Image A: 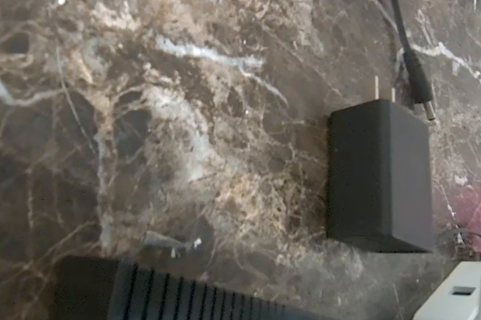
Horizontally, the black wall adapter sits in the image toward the right.
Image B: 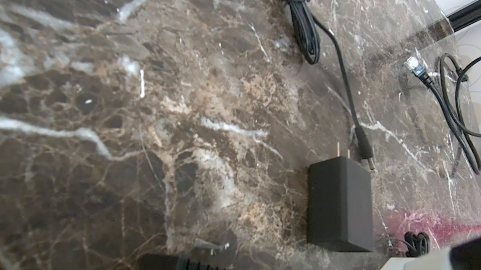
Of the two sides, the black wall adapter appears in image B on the right.
